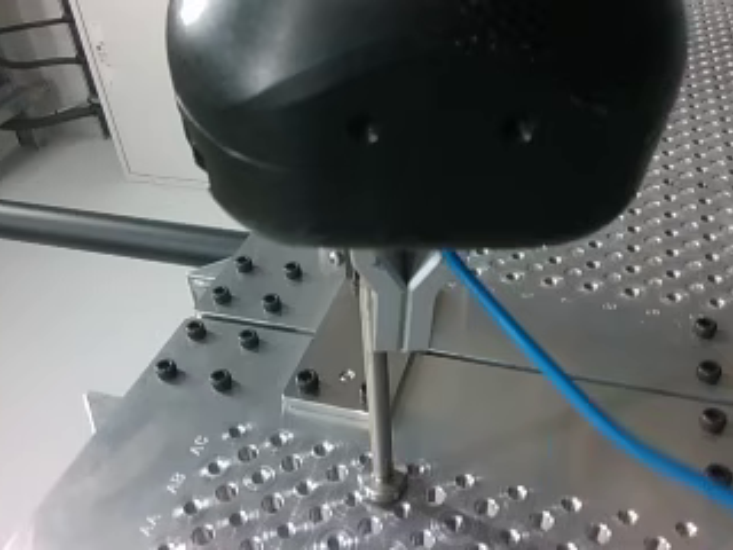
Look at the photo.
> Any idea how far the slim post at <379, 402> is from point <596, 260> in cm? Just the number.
19.7
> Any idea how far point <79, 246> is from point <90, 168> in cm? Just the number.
162.6
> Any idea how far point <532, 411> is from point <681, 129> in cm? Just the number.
30.2
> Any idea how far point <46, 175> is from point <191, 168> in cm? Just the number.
47.2
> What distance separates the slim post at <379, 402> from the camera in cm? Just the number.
24.5
